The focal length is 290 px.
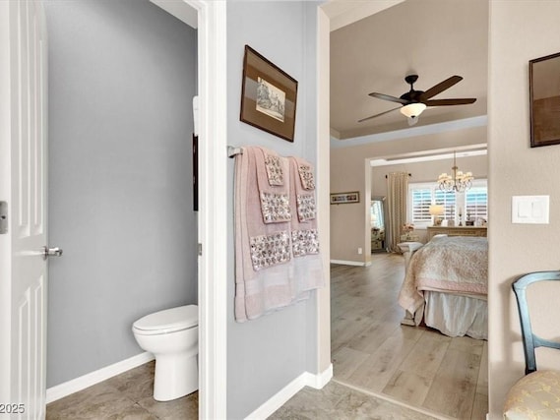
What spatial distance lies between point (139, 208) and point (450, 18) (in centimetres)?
336

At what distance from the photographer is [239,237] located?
4.65 ft

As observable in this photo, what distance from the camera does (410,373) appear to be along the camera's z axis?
2077 mm

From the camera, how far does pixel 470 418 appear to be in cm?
160

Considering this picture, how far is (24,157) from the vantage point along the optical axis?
1049mm

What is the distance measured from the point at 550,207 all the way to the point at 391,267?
17.2 ft

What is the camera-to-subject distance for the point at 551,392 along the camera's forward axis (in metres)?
1.02

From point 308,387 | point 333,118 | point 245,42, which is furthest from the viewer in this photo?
point 333,118

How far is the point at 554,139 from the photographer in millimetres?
1256

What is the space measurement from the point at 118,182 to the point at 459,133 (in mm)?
5432

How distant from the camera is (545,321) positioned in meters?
1.27

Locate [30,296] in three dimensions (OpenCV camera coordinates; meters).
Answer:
(-0.94, 0.32, 1.12)

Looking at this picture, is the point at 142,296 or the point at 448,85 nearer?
the point at 142,296

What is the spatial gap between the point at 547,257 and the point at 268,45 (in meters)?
1.75

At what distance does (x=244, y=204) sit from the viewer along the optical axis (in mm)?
1445

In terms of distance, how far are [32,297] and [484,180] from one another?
8840 mm

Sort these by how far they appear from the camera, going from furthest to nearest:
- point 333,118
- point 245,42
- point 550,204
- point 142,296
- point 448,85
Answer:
point 333,118
point 448,85
point 142,296
point 245,42
point 550,204

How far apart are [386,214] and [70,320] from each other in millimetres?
8560

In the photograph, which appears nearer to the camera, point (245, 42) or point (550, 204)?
point (550, 204)

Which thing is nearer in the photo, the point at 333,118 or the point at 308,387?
the point at 308,387

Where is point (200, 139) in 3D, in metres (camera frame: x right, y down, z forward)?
(-0.38, -0.34, 1.41)

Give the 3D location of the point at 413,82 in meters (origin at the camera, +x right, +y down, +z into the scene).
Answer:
(1.82, -1.74, 3.99)

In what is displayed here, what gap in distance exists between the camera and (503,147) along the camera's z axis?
1.38 meters
